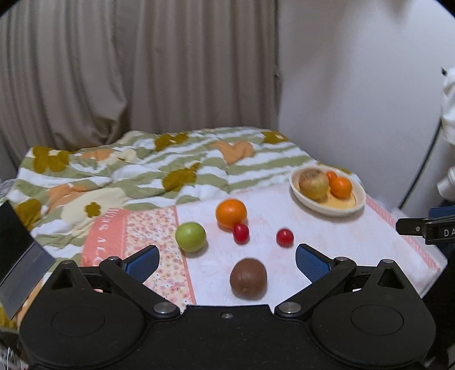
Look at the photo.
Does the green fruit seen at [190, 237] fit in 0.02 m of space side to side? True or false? false
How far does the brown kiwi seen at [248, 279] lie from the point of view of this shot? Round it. 0.27 m
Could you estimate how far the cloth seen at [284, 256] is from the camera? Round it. 0.35 m
